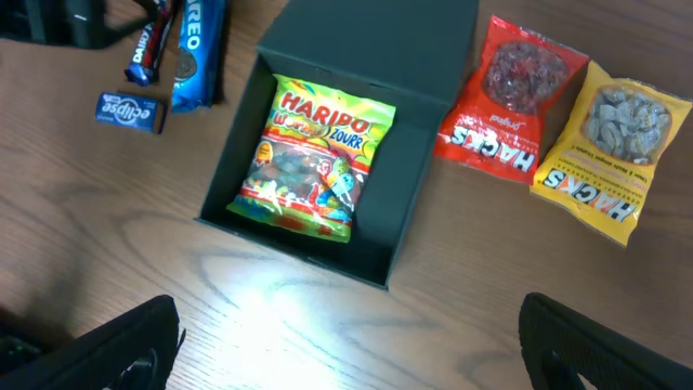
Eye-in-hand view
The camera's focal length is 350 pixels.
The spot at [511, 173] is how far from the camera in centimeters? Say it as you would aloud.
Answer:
Thirty-eight centimetres
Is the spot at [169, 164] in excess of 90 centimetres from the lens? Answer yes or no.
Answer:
No
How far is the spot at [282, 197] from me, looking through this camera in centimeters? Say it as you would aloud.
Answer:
Thirty-nine centimetres
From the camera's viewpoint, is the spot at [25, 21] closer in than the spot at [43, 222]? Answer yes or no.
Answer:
Yes
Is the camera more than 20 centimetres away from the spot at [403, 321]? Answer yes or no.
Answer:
Yes
